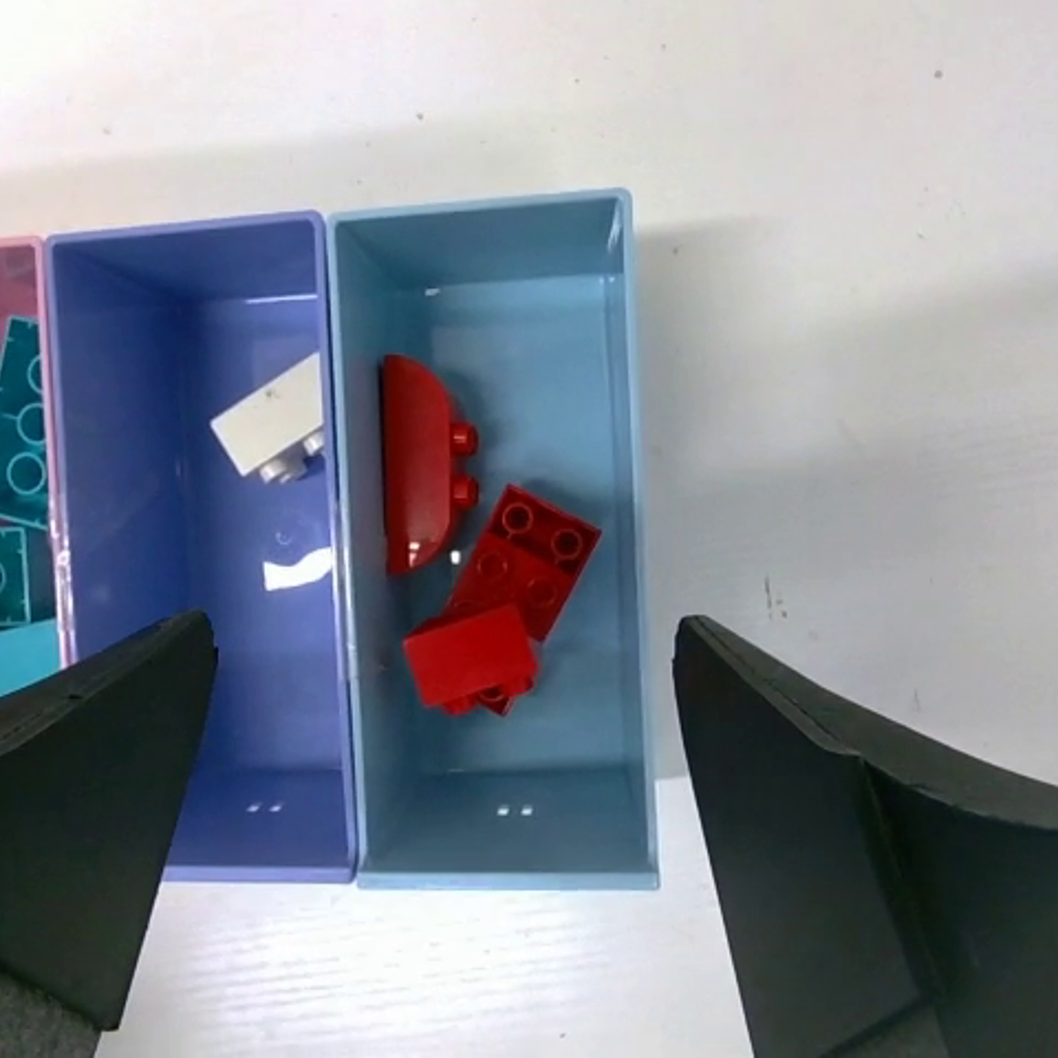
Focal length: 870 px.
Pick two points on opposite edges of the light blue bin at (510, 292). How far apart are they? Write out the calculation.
True size ~ 16.5 cm
Opposite edges: (479, 203), (505, 886)
Size in pixels = sqrt((505 - 479)**2 + (886 - 203)**2) = 683 px
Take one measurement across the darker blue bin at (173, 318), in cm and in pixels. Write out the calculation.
True size ~ 16.5 cm
Opposite edges: (181, 226), (215, 878)
Size in pixels = sqrt((215 - 181)**2 + (878 - 226)**2) = 653 px
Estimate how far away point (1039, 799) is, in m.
0.073
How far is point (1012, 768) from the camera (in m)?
0.263
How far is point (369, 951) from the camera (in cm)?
28.8
